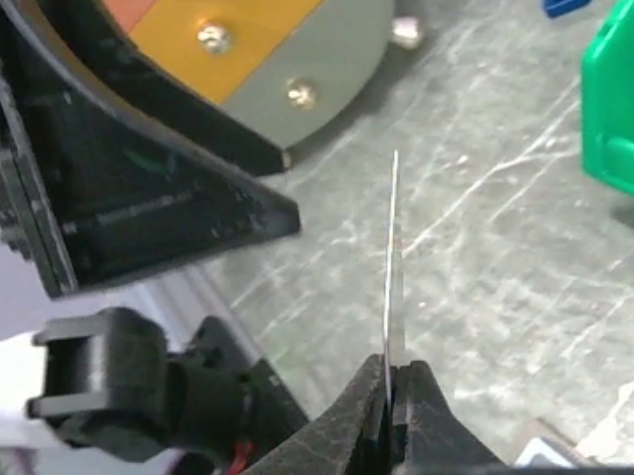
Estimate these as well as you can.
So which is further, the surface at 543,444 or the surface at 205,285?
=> the surface at 205,285
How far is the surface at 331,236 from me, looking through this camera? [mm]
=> 541mm
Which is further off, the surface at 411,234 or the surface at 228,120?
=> the surface at 411,234
